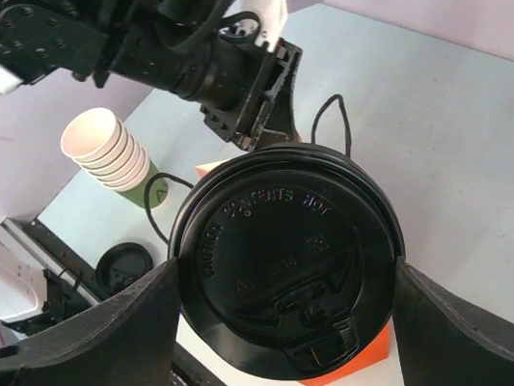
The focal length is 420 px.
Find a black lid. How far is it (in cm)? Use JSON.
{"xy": [286, 245], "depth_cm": 14.7}
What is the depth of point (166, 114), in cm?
84.8
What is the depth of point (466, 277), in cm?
58.1
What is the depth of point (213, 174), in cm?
14.5
